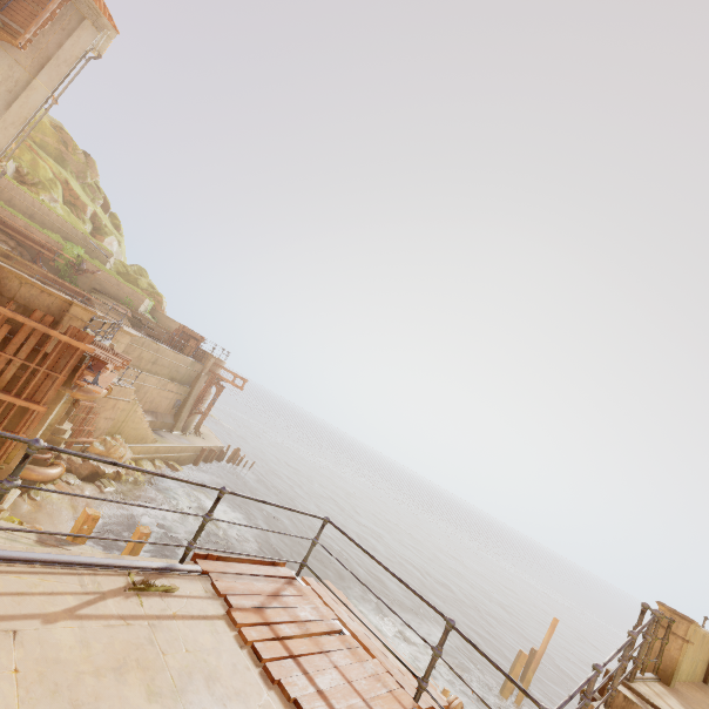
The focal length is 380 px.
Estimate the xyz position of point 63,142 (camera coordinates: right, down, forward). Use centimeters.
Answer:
(-2565, -1864, 3305)

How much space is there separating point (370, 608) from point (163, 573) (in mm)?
25678

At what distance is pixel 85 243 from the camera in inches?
1057

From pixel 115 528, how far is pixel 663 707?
19.4 metres

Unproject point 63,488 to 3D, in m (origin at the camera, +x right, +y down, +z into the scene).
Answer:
(-12.82, 5.95, 16.31)

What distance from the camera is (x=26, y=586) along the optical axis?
2949 millimetres

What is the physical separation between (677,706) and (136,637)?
742cm

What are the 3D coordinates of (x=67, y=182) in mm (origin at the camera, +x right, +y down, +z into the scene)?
(-24060, -14353, 31337)

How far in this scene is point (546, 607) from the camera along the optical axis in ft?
211

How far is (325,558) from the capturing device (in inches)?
1160

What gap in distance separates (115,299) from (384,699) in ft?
101

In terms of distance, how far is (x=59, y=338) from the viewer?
9.49 m

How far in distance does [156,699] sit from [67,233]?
3114 centimetres

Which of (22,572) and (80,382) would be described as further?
(80,382)

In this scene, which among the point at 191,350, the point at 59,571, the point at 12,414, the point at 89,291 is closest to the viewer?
the point at 59,571

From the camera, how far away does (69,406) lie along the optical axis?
15786mm

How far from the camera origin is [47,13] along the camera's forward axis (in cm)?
1585

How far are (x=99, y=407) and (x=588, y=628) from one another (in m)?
86.8

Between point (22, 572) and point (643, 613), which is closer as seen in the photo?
point (22, 572)

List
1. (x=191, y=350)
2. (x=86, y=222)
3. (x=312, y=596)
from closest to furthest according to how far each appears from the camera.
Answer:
(x=312, y=596) < (x=191, y=350) < (x=86, y=222)

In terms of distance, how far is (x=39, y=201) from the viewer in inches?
934

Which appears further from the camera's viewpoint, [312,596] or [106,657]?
[312,596]

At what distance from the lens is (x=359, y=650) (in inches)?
181
